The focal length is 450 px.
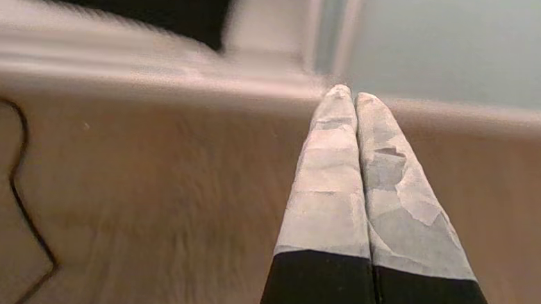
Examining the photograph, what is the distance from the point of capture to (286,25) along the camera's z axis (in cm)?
98.1

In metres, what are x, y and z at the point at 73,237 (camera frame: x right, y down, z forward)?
(-0.372, 0.162, 0.893)

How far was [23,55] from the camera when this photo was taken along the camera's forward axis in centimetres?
95.3

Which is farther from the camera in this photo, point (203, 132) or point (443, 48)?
point (203, 132)

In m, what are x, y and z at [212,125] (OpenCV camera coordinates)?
(-0.123, -0.059, 0.977)

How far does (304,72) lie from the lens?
3.041 ft

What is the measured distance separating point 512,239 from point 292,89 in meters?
0.552

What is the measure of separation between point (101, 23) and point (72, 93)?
0.538 ft

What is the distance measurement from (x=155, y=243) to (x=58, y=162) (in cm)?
26.8

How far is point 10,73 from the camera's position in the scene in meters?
0.957

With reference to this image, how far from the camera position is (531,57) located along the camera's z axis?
70.7cm

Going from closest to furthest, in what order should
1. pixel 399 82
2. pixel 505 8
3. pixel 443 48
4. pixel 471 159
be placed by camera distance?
pixel 505 8 < pixel 443 48 < pixel 399 82 < pixel 471 159

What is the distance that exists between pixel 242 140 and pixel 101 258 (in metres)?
0.354

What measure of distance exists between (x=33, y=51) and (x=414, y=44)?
770 mm

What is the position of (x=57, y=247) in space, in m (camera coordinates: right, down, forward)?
(-0.398, 0.179, 0.886)

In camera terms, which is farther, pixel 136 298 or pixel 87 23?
pixel 87 23

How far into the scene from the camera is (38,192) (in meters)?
0.926

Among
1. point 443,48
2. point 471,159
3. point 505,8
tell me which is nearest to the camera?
point 505,8

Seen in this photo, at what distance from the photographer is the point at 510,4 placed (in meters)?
0.600

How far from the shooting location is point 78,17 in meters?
0.979

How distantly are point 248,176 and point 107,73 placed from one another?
35.8 cm

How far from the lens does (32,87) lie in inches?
39.35

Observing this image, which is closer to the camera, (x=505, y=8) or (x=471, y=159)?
(x=505, y=8)
